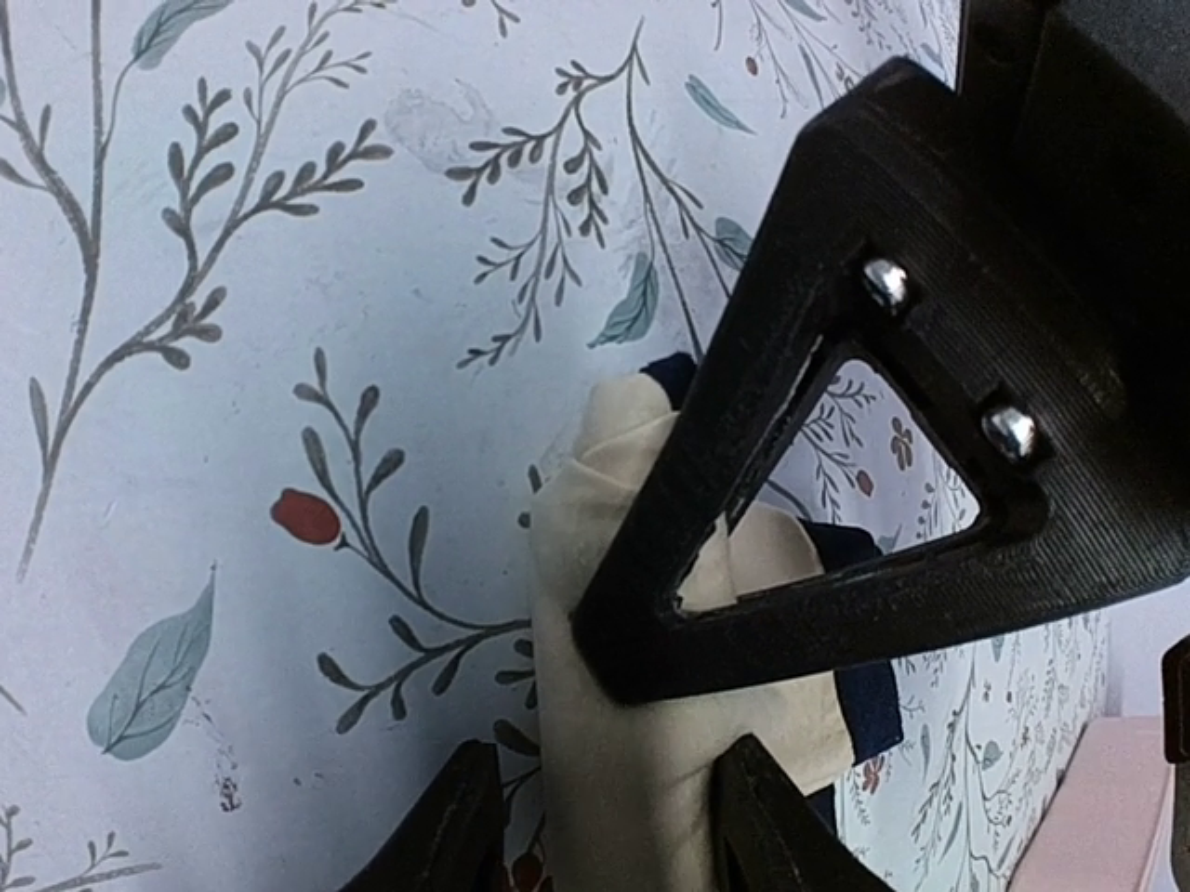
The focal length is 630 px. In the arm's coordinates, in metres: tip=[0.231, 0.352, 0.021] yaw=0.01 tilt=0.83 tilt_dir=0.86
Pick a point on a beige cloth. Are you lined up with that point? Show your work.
Beige cloth: pixel (625, 772)
Going straight down, the gripper lands at: (606, 764)
Error right in the picture ≈ -0.003 m
Error up in the picture ≈ 0.002 m
Picture right, in the arm's axes = (cos(yaw), sin(yaw)) = (cos(0.01), sin(0.01)) = (1.000, 0.010)
Picture up, in the arm's axes = (-sin(yaw), cos(yaw)) = (-0.010, 1.000)
Move = error right × picture right + error up × picture up = -0.003 × (1.000, 0.010) + 0.002 × (-0.010, 1.000) = (-0.003, 0.002) m
Target = tip + move = (0.231, 0.352) + (-0.003, 0.002) = (0.228, 0.354) m
Length of the move = √((-0.003)² + 0.002²) = 0.004 m
Lined up (within 0.02 m)? 0.004 < 0.02, so yes
